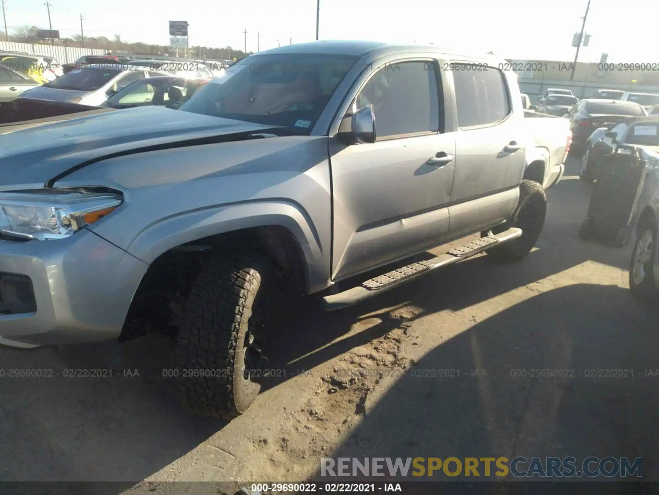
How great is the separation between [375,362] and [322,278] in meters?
0.85

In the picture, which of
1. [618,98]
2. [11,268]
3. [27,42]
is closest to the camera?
[11,268]

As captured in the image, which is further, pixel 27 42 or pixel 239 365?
pixel 27 42

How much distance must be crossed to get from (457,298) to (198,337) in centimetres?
272

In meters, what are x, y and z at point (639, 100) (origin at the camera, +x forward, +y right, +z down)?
(20.70, 12.64, -5.99)

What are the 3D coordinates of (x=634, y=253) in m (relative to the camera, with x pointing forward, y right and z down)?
(4.96, 2.97, 0.06)

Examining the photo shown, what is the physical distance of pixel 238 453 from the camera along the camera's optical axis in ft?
8.46

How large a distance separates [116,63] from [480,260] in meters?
13.7

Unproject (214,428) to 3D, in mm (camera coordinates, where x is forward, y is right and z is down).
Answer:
(2746, -624, 978)

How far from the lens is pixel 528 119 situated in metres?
5.49

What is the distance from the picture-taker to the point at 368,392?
311 centimetres

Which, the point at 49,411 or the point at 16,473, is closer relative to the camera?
the point at 16,473

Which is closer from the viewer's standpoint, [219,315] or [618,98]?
[219,315]

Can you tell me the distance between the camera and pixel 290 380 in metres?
3.20

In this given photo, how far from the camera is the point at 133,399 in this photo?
291cm

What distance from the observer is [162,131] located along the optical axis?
275cm

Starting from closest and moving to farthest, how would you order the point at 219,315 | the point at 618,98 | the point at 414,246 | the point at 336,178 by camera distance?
the point at 219,315 → the point at 336,178 → the point at 414,246 → the point at 618,98

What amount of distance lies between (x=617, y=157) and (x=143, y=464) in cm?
587

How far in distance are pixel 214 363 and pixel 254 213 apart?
2.44ft

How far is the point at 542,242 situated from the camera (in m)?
6.31

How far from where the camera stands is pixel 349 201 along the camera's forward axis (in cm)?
295

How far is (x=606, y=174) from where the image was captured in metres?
6.10

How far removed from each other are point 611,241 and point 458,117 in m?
3.71
